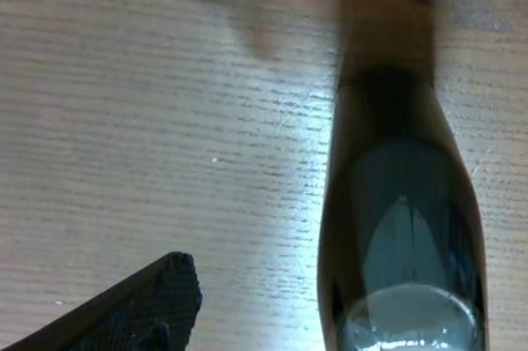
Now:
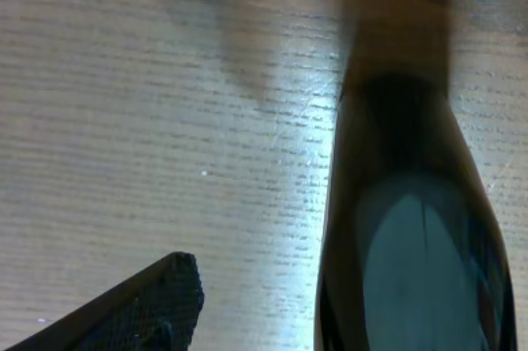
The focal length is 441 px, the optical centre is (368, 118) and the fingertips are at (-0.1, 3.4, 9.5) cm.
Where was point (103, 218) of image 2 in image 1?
[121, 202]
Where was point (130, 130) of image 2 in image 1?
[148, 119]
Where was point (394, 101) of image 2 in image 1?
[385, 89]
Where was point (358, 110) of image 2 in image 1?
[354, 97]
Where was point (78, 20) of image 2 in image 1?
[106, 20]
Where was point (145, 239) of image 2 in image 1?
[158, 223]
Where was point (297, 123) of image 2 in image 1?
[299, 112]
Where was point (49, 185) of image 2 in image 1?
[73, 171]
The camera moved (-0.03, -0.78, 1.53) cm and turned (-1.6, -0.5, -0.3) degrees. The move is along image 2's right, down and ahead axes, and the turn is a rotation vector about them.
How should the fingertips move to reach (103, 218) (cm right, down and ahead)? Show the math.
Match in image 1: (121, 202)
Lens distortion: small
Corrected for the turn = (121, 202) rotated by (1.6, 0.5, 0.3) degrees = (127, 188)
Disparity in y = 188 - 218 = -30 px
Pixels from centre = 188 - 118 = 70 px
Depth = (focal length · move down - pixels from centre · move ahead) / disparity = (441 · (-0.78) - 70 · 1.53) / (-30) = (-343.98 - 107.1) / (-30) = -451.08 / (-30) = 15.0 cm
Right of the camera ≈ -9.2 cm
Down from the camera ≈ 3.4 cm
Offset = (right, down, depth) - fingertips = (-9.2, 3.4, 15.0) - (-0.1, 3.4, 9.5) = (-9.1, 0.0, 5.5) cm
Between the fingers? no
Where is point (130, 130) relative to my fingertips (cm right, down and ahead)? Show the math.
Match in image 1: (148, 119)
Lens distortion: small
Corrected for the turn = (148, 119) rotated by (1.6, 0.5, 0.3) degrees = (153, 106)
Disparity in y = 106 - 130 = -24 px
Pixels from centre = 106 - 118 = -12 px
Depth = (focal length · move down - pixels from centre · move ahead) / disparity = (441 · (-0.78) - (-12) · 1.53) / (-24) = (-343.98 - (-18.36)) / (-24) = -325.62 / (-24) = 13.6 cm
Right of the camera = (x - centre x) · depth / focal length = (130 - 368) · 13.6 / 441 = -7.3 cm
Down from the camera = (y - centre y) · depth / focal length = (130 - 118) · 13.6 / 441 = 0.4 cm
Offset = (right, down, depth) - fingertips = (-7.3, 0.4, 13.6) - (-0.1, 3.4, 9.5) = (-7.2, -3.0, 4.1) cm
Between the fingers? no
